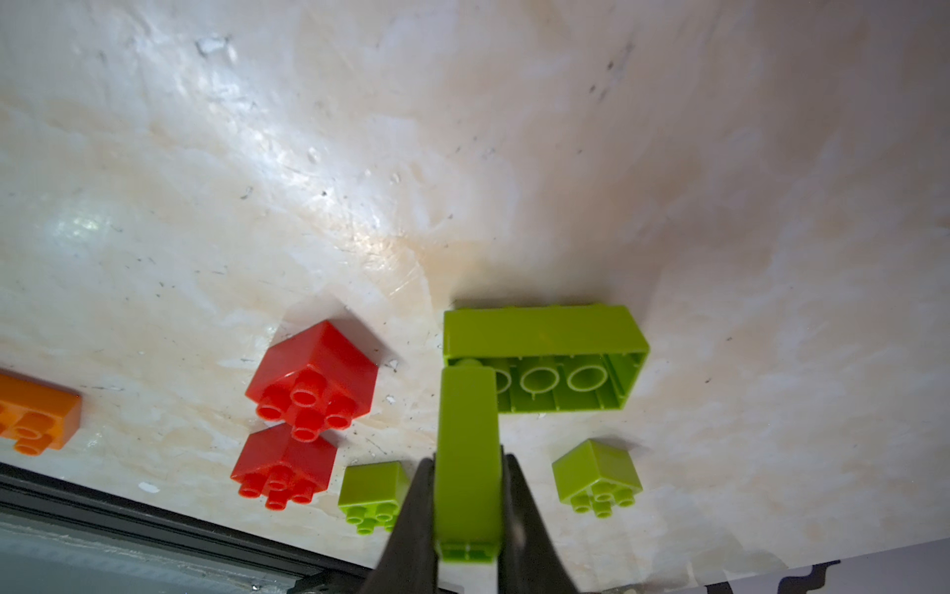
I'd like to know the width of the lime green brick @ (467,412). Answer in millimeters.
15
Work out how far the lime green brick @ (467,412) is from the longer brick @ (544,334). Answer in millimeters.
35
